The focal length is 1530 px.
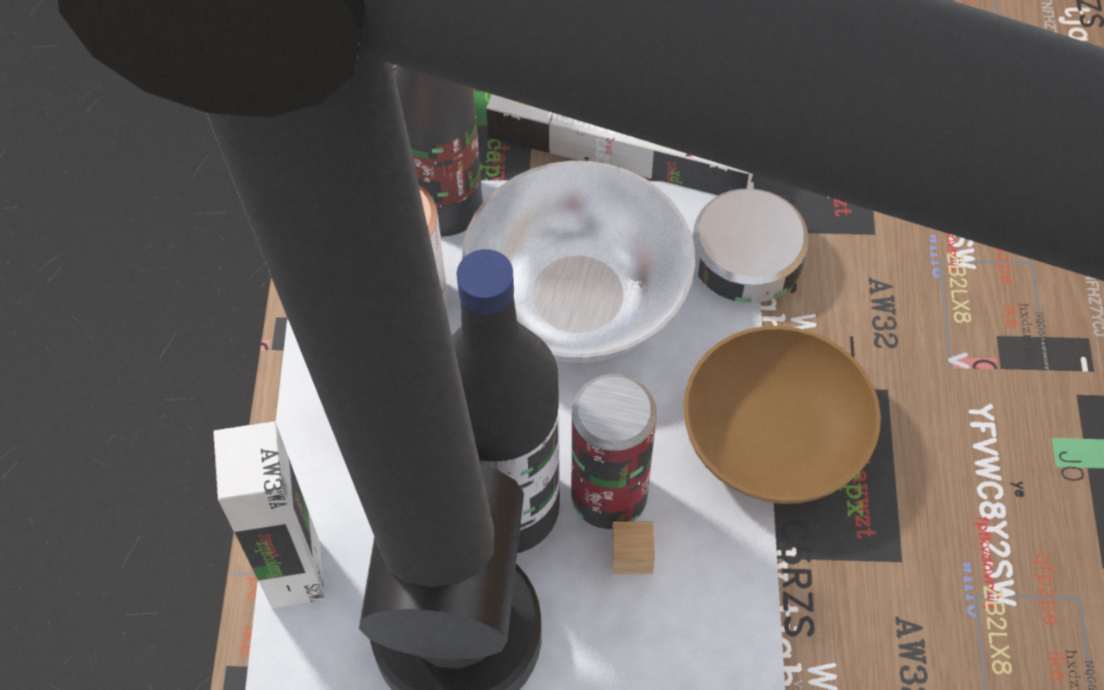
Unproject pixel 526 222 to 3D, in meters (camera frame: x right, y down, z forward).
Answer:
(-0.019, -0.092, 1.152)

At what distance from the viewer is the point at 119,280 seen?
2.022m

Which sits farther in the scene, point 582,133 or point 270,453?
point 582,133

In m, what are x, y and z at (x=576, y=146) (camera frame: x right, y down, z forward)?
(0.019, -0.155, 1.192)

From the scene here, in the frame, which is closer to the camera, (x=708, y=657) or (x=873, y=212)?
(x=708, y=657)

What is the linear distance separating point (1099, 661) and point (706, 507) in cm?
27.5

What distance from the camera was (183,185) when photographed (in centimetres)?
209.7

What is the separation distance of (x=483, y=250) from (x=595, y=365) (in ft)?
1.058

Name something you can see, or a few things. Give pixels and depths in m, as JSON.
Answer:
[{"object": "bowl", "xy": [781, 414], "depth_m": 1.092}, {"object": "cube", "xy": [633, 548], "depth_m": 1.018}]

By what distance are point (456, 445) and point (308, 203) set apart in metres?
0.228

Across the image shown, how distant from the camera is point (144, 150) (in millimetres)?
2127

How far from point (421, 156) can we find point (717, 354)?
0.827ft

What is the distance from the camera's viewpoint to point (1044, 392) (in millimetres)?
1106

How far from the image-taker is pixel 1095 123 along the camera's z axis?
1.390 ft

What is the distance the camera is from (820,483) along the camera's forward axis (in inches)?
41.55

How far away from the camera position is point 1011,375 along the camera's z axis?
1113mm

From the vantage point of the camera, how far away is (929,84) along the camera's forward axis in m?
0.422

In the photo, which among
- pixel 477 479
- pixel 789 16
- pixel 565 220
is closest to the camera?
pixel 789 16
